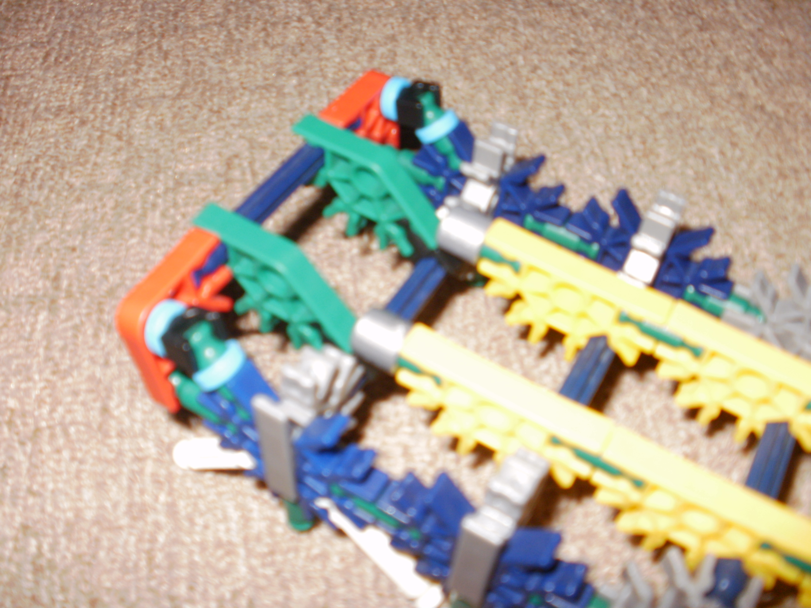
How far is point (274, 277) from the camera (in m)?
0.163
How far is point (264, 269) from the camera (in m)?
0.163
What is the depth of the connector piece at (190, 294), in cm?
15.6
